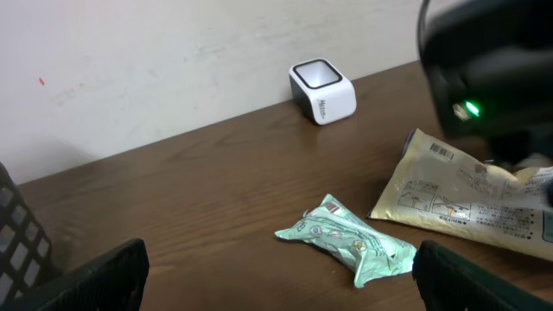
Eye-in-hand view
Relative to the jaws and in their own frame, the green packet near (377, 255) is 8.6 centimetres to the right, 11.1 centimetres down and 10.9 centimetres forward.
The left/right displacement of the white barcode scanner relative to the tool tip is 7.7 centimetres to the right.
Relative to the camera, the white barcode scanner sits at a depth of 47.7 centimetres.
